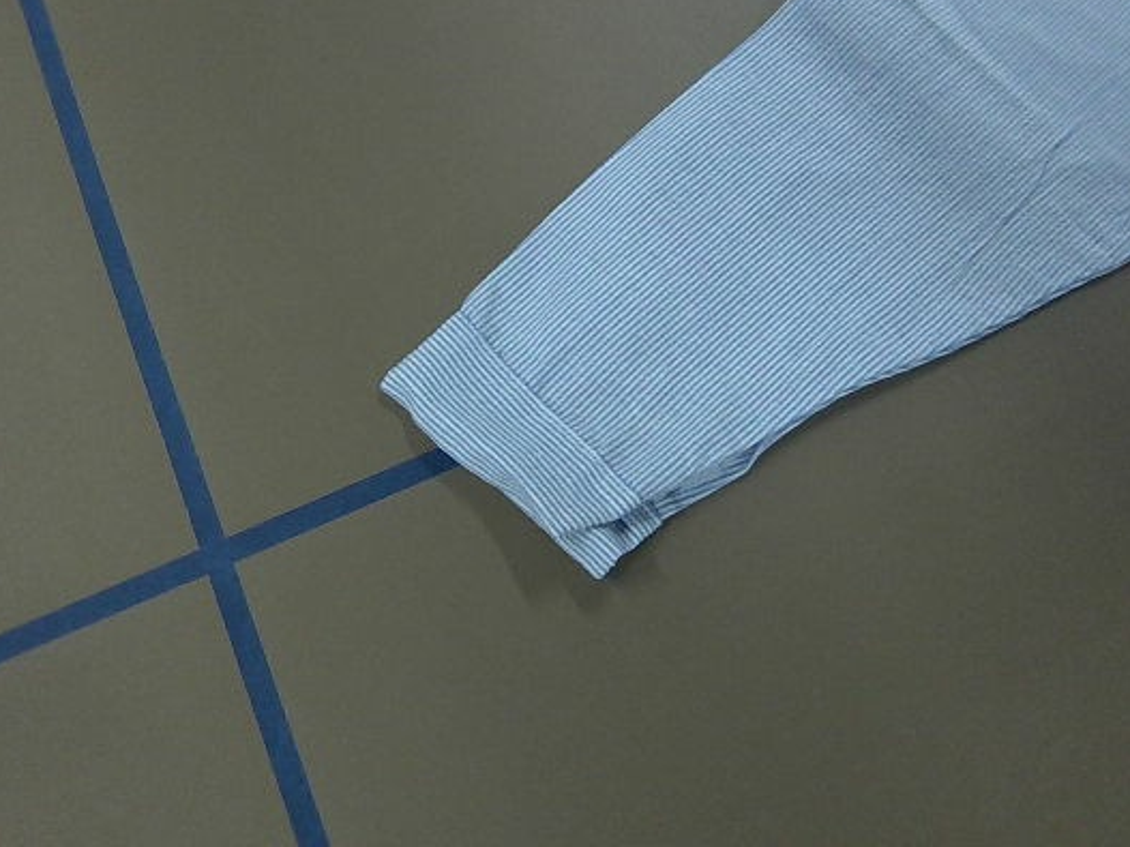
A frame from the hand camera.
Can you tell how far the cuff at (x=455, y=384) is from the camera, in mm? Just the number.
384

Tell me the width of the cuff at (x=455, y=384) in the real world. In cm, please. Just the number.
3.5

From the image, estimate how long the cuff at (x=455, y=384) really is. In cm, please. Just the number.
11.1

